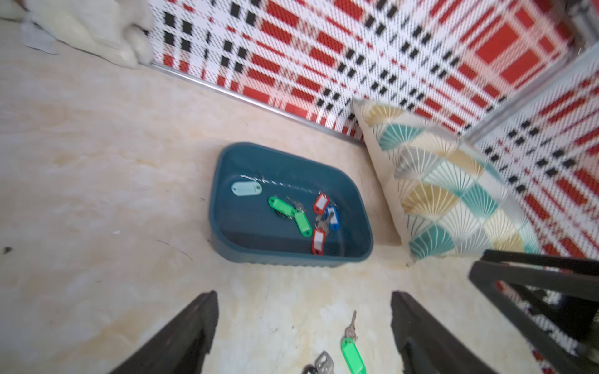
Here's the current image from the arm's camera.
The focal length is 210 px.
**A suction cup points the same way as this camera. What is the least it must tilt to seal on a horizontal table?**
46°

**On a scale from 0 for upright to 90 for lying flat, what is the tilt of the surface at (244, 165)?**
9°

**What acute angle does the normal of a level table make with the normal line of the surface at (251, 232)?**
1°

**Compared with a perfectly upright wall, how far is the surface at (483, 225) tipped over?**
54°

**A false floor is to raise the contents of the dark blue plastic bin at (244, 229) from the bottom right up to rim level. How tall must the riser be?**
64 millimetres

